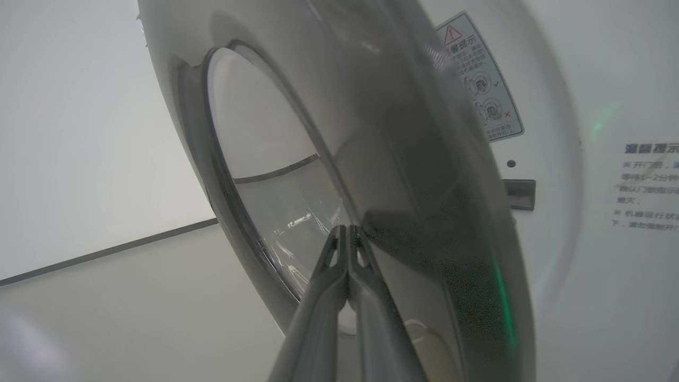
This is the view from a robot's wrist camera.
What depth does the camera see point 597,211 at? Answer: 0.149 m.
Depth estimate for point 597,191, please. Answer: 0.146 m.
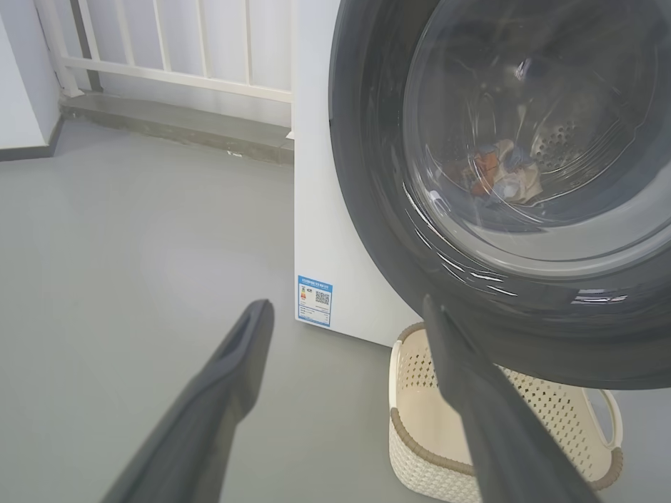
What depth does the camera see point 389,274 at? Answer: 0.518 m.
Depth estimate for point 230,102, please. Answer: 1.485 m.
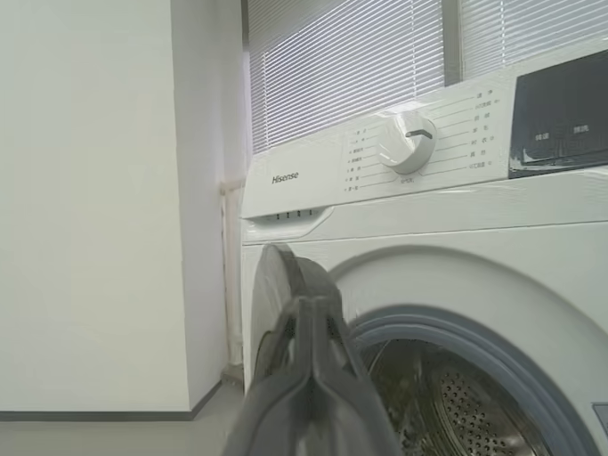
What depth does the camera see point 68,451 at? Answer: 1.462 m.
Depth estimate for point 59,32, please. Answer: 1.555 m.
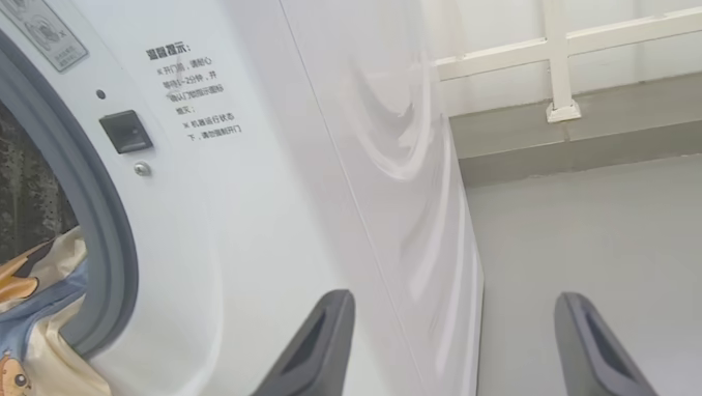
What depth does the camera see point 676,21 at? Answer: 0.989 m.
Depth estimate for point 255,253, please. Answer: 0.308 m.
